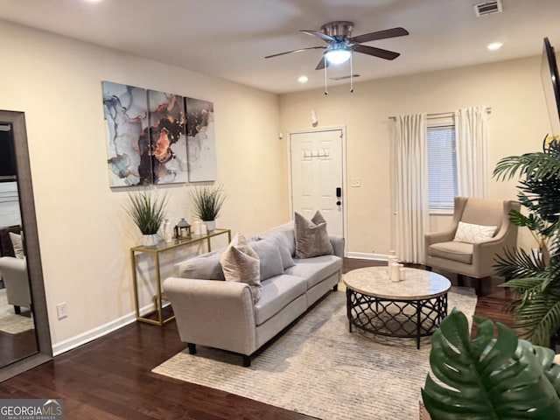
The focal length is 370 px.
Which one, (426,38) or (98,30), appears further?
(426,38)

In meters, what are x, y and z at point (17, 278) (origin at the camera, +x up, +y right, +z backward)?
(-0.55, -2.10, -3.00)

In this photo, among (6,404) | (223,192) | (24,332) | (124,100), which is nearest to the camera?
(6,404)

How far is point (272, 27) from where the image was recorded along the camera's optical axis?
3.28 meters

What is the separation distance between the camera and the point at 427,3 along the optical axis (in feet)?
9.61

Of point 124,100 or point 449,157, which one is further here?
point 449,157

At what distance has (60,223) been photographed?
322 centimetres

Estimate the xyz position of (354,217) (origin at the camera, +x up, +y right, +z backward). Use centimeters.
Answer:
(-12, 121, -607)

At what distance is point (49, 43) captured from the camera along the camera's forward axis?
10.2ft

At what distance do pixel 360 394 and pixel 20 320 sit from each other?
105 inches

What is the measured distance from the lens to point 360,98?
229 inches

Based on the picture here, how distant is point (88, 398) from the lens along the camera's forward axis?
8.20 feet

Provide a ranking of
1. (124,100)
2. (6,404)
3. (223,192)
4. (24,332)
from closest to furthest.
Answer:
1. (6,404)
2. (24,332)
3. (124,100)
4. (223,192)

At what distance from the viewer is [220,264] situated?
9.95 feet

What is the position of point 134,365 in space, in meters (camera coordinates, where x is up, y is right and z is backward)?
(-1.21, -1.14, -2.93)

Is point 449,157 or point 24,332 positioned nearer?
point 24,332

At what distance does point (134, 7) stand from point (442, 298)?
11.1 feet

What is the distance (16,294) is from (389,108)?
200 inches

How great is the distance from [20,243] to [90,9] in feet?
6.15

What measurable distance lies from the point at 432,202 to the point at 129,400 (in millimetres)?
4632

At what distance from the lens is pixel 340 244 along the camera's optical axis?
449cm

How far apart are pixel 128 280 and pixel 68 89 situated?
1.89m

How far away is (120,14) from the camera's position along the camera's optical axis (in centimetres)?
287
